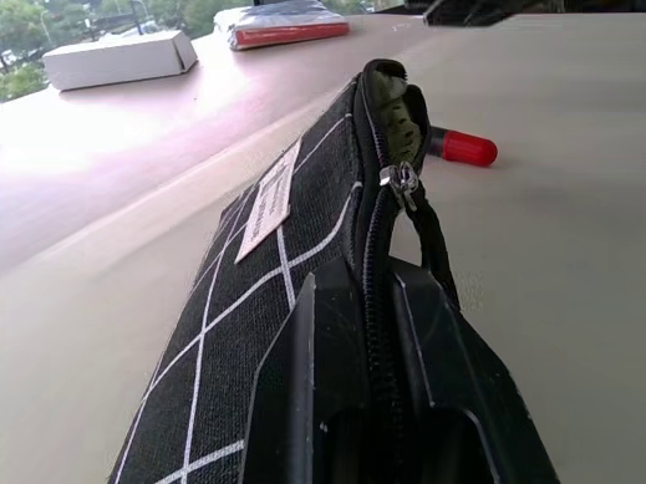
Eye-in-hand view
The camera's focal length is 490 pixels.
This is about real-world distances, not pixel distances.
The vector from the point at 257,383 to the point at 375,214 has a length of two inches.
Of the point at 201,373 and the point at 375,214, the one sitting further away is the point at 201,373.
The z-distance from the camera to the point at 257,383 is three inches.
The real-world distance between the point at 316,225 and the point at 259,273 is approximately one inch.
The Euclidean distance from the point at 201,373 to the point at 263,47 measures twenty-four inches.
